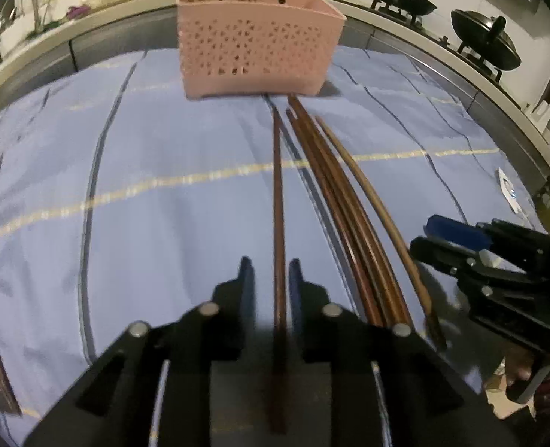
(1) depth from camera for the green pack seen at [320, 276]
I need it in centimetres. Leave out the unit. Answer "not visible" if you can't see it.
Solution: not visible
(2) Find how much deeper the spot at [170, 30] is than the pink basket seen at [258, 47] in this image. I need it in centimetres. Leave out the unit. Answer "not visible" if you can't see it.
Solution: 24.9
